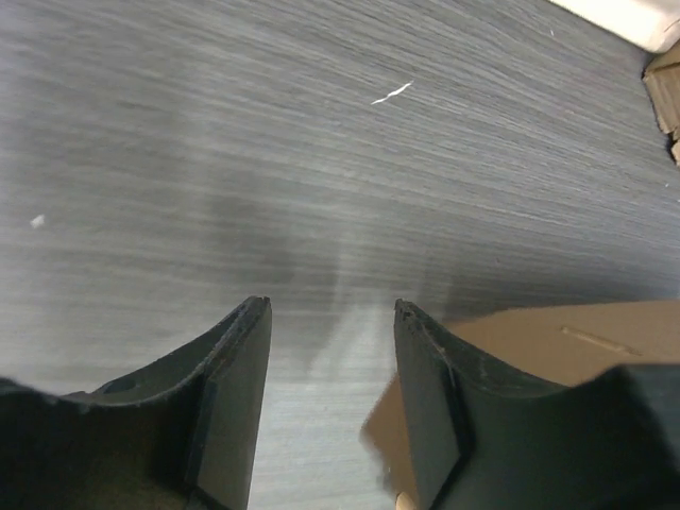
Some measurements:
The point at (559, 474) or the point at (383, 375), farther from camera? Answer: The point at (383, 375)
The point at (315, 471) or the point at (597, 200), farther from camera? Answer: The point at (597, 200)
The point at (521, 67) or the point at (14, 358), farther from camera? Answer: The point at (521, 67)
How far from the camera would you say the point at (524, 75) is? Answer: 9.1 inches
I'm wondering how far the point at (315, 471) is from the point at (383, 375). Answer: 2.4 inches
